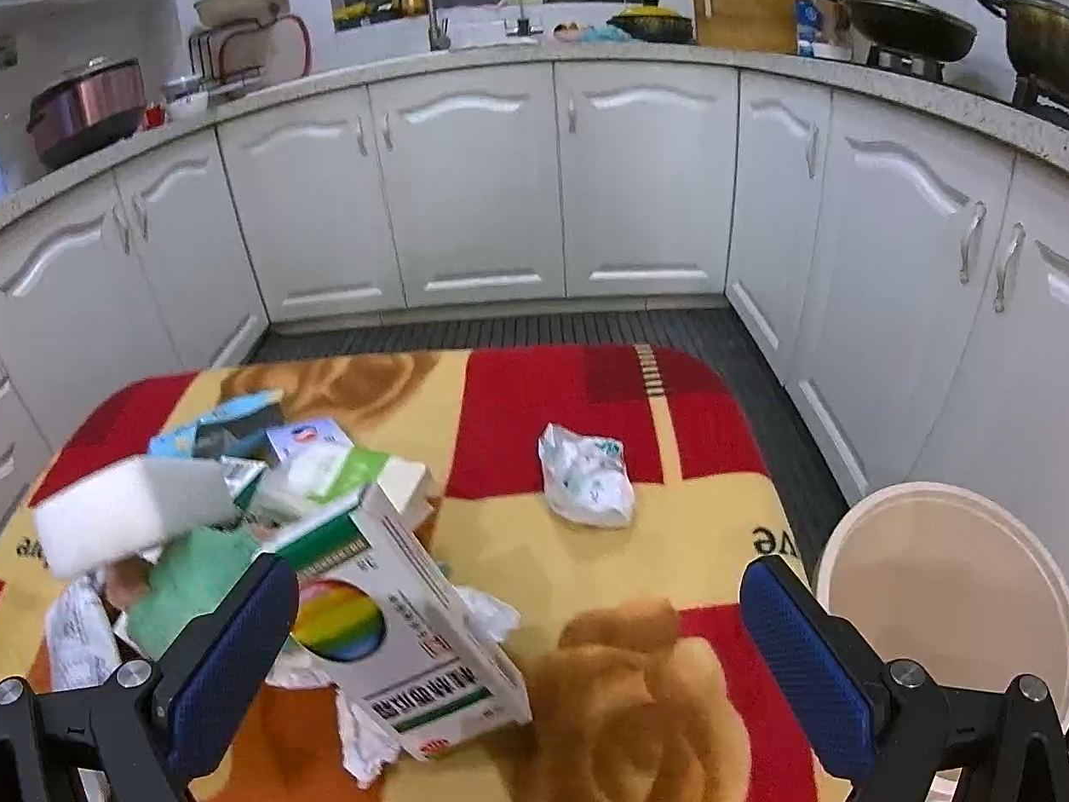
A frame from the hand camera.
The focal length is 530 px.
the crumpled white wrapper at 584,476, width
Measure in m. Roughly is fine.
0.05 m

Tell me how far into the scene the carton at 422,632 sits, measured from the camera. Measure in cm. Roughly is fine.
16 cm

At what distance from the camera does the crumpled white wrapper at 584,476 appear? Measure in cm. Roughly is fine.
26 cm

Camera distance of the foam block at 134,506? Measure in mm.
137 mm

